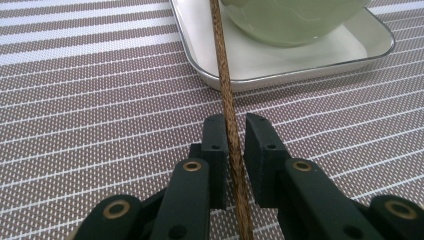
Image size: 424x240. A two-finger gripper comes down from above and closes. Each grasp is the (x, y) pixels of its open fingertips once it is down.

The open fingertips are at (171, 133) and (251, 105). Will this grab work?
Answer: No

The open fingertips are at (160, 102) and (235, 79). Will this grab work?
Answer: No

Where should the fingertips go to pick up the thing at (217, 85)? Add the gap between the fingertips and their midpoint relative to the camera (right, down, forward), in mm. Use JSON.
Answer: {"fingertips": [[165, 70], [207, 55]], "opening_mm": 31, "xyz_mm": [-17, -39, 149]}

